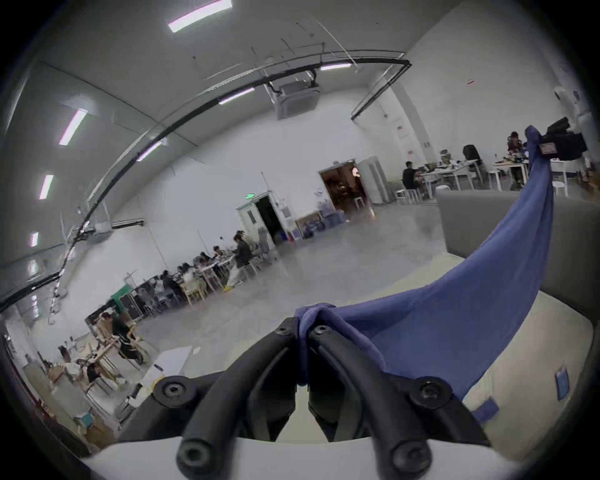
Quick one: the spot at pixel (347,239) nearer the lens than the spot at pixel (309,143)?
Yes.
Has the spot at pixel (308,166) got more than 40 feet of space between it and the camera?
No.
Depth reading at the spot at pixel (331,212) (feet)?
Around 21.1 feet.
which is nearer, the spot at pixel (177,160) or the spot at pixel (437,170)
The spot at pixel (437,170), by the look of it.
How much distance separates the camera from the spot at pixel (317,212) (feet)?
Somewhere near 21.4 feet.
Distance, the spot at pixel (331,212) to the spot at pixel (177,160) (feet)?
It comes to 22.9 feet.
